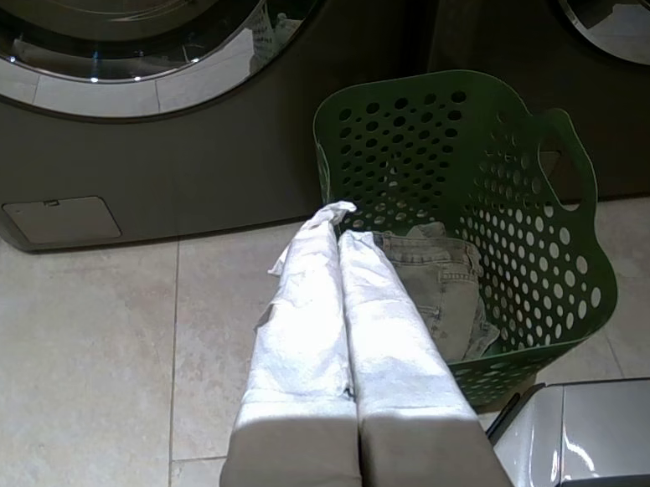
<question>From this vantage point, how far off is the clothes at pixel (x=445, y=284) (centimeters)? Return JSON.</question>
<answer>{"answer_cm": 80.2}</answer>
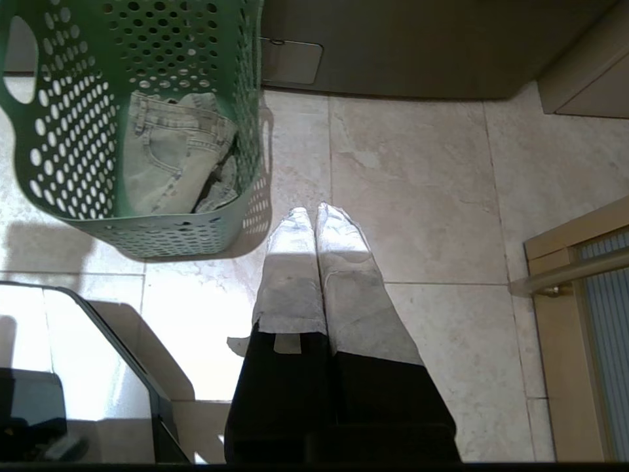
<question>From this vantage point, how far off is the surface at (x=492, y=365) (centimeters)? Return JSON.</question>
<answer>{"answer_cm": 78.7}</answer>
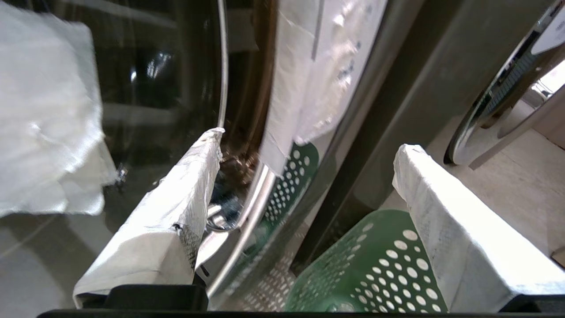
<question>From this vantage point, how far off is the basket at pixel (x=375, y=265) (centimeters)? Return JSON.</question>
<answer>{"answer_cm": 47.7}</answer>
